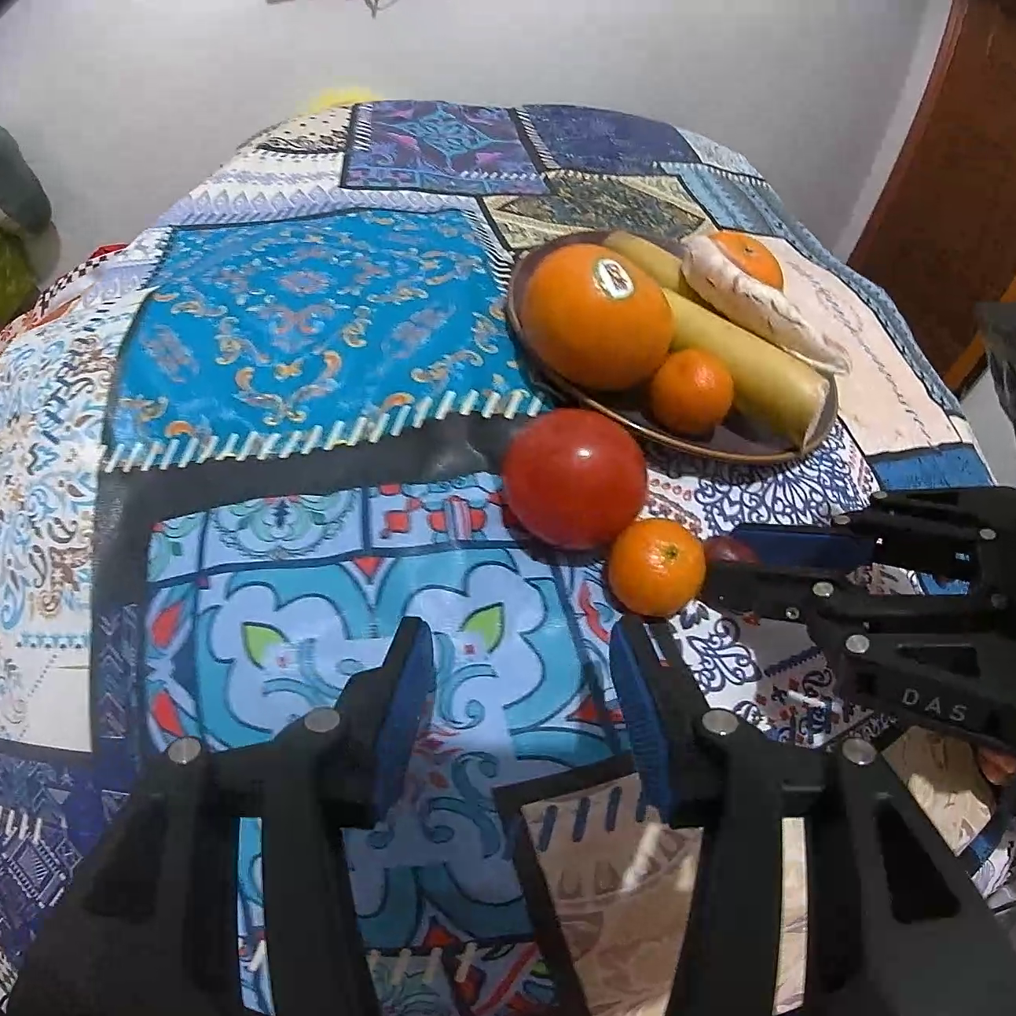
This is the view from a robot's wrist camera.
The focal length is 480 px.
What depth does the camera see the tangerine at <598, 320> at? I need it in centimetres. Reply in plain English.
The camera sees the tangerine at <598, 320> at a depth of 16.9 cm.

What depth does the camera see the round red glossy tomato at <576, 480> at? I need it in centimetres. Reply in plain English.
The camera sees the round red glossy tomato at <576, 480> at a depth of 15.2 cm.

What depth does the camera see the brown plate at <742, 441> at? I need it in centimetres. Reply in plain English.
The camera sees the brown plate at <742, 441> at a depth of 20.9 cm.

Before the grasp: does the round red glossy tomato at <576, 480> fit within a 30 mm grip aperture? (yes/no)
No.

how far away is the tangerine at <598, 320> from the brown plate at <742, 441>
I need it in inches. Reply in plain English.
A string stretched from the brown plate at <742, 441> to the tangerine at <598, 320> would measure 3.6 in.

